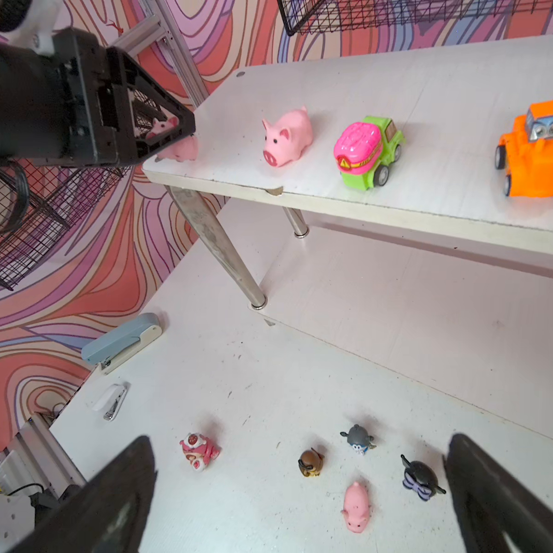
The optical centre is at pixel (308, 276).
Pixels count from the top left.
Report x, y, z in centimeters for the pink-green car, relative to the camera, with axes x right, y down, z forward.
=> (4.3, -7.2, 19.2)
Give the vector from the gripper fingertips to the brown figurine in centimeters, in the camera frame with x right, y down, z forward.
=> (1.8, 18.2, 32.5)
